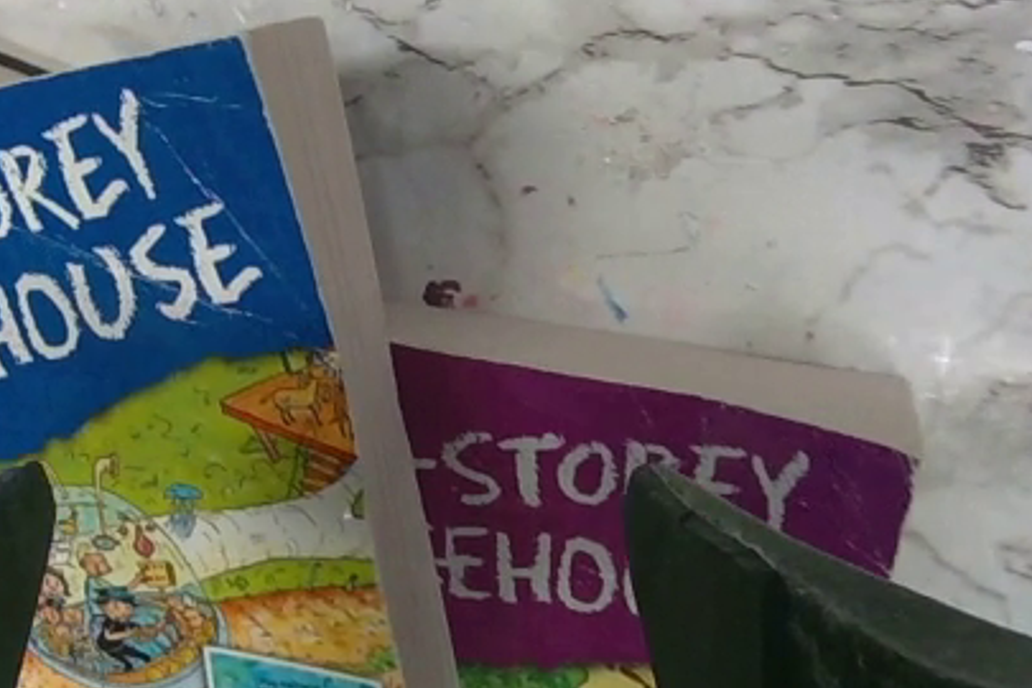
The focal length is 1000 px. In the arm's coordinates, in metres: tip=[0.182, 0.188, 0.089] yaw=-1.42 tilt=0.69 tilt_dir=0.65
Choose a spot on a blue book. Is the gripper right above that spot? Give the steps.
Blue book: at (100, 273)
Going straight down, the gripper lands at: (397, 430)
Offset right in the picture ≈ -0.051 m
Offset up in the picture ≈ 0.027 m
Picture right, in the arm's axes = (cos(yaw), sin(yaw)) = (cos(-1.42), sin(-1.42)) = (0.150, -0.989)
Picture up, in the arm's axes = (-sin(yaw), cos(yaw)) = (0.989, 0.150)
Move = offset right · picture right + offset up · picture up = -0.051 · (0.150, -0.989) + 0.027 · (0.989, 0.150) = (0.019, 0.054) m
New position = tip + move = (0.182, 0.188) + (0.019, 0.054) = (0.201, 0.242) m
Length of the move = √(0.019² + 0.054²) = 0.057 m
Lined up (within 0.02 m)? 0.057 ≥ 0.02, so no
